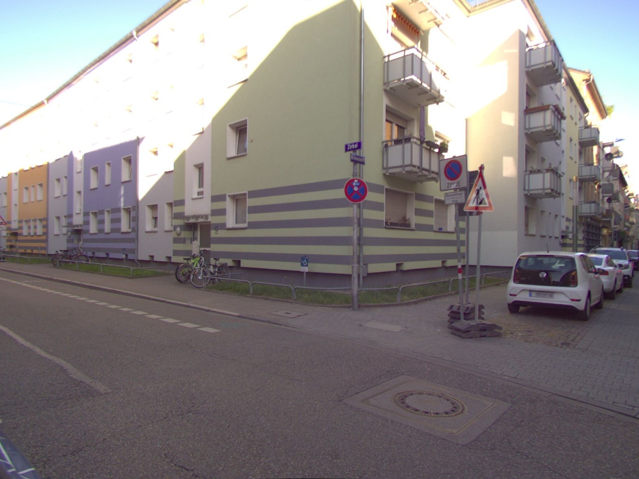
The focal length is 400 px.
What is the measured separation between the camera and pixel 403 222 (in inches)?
575

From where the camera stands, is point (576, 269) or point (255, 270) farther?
point (255, 270)

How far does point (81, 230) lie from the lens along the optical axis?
25982 millimetres

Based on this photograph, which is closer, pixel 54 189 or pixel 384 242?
pixel 384 242

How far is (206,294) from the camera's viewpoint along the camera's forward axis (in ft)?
41.6

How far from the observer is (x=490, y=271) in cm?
1844

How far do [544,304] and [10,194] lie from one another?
4385cm

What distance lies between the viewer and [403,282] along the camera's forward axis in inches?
576

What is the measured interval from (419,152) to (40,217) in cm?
3179

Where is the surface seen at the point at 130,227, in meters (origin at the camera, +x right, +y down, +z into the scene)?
(-10.75, -0.67, 22.39)

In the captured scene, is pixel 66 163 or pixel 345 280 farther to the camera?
pixel 66 163

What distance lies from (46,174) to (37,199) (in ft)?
8.67

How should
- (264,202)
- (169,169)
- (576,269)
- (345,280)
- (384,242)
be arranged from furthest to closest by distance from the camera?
(169,169)
(264,202)
(384,242)
(345,280)
(576,269)

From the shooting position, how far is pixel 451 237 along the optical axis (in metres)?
17.6

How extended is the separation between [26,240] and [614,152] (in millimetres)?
64764

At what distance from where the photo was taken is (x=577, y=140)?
30.6m

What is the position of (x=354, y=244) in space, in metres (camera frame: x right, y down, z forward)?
(1.05, 0.14, 11.96)

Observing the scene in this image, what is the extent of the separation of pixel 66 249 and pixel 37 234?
7.10 metres

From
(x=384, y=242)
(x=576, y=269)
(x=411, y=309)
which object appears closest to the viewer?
(x=576, y=269)

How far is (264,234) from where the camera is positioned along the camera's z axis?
46.6 ft

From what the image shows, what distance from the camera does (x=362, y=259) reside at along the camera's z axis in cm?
1204

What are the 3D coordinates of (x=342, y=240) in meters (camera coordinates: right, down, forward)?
(0.69, 0.04, 11.92)

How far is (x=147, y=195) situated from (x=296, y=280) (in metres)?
10.9
